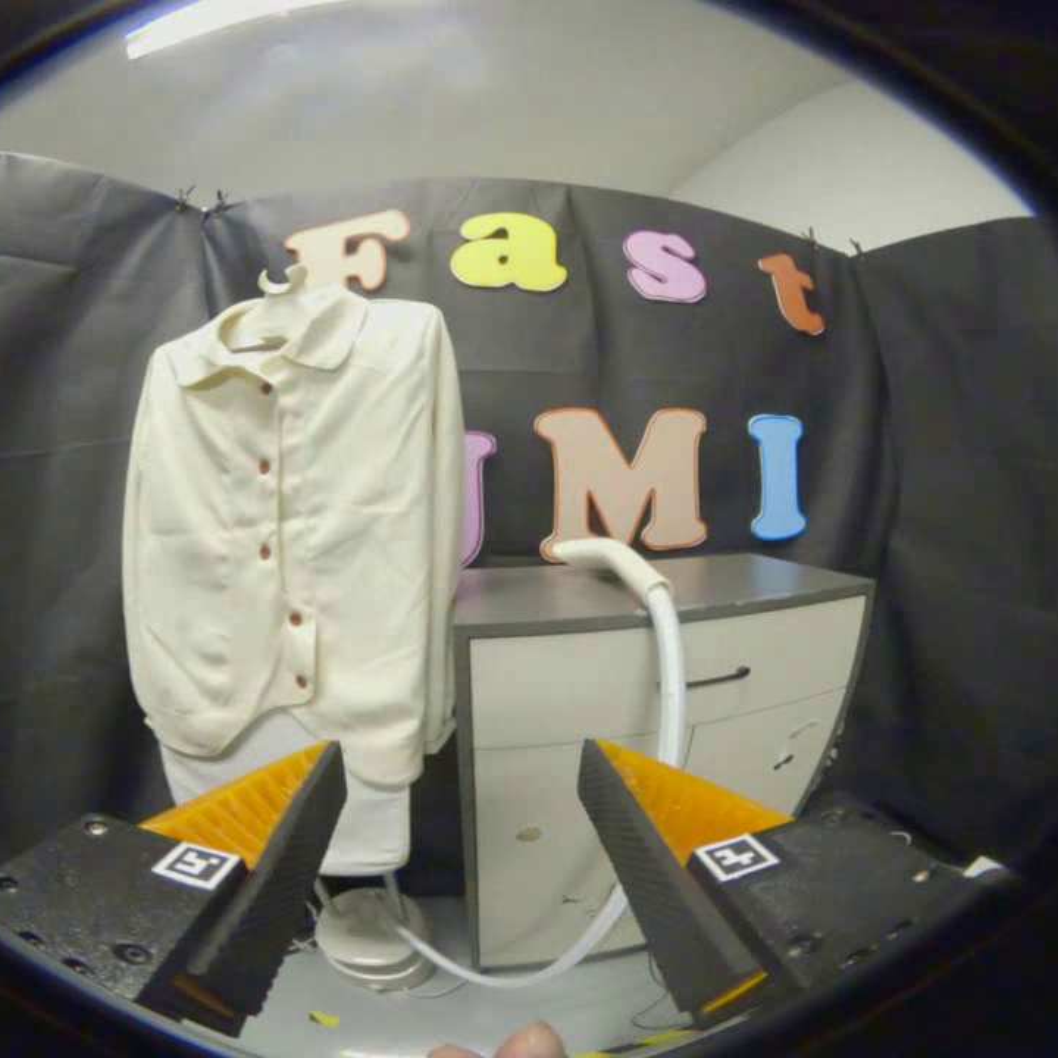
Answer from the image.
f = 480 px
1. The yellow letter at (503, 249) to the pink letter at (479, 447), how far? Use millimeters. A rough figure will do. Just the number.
500
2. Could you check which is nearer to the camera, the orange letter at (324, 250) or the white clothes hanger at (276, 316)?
white clothes hanger
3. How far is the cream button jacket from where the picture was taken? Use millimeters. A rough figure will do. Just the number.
484
